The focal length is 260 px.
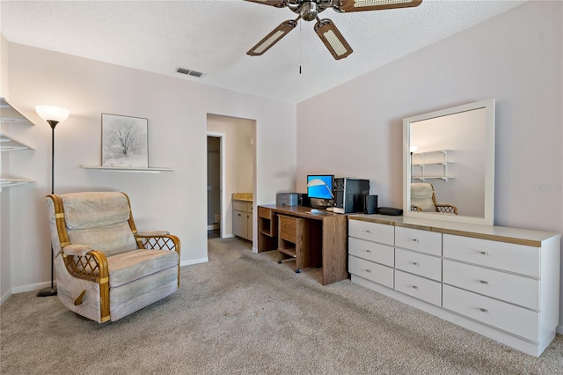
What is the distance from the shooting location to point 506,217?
2113 mm

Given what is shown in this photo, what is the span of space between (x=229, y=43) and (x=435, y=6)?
71.6 inches

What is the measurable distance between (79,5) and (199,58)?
108cm

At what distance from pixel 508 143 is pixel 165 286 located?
317 cm

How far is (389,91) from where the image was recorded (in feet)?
9.84

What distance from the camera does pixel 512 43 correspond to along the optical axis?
2066 millimetres

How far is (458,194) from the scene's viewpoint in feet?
7.77

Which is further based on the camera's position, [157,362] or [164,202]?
[164,202]

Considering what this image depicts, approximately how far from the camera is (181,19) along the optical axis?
2.18 metres

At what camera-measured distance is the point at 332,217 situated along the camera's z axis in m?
2.81

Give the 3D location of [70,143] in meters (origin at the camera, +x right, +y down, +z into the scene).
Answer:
(-2.32, -0.48, 2.82)

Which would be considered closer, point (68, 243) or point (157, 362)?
point (157, 362)

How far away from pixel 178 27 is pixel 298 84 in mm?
1758

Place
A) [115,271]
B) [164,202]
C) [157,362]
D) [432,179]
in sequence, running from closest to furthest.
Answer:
[157,362]
[115,271]
[432,179]
[164,202]

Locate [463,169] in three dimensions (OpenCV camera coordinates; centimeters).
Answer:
(165, -16, 233)

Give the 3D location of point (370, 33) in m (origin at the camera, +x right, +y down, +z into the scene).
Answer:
(0.83, -1.42, 2.38)

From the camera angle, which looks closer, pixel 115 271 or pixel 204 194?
pixel 115 271

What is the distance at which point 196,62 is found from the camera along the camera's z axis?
2947mm

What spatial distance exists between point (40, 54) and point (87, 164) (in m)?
1.19

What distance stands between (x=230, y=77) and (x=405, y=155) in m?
2.37

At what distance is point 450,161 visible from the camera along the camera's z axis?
2.43 metres

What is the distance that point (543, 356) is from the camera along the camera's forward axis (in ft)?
5.34

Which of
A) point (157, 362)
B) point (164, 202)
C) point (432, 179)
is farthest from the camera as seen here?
point (164, 202)
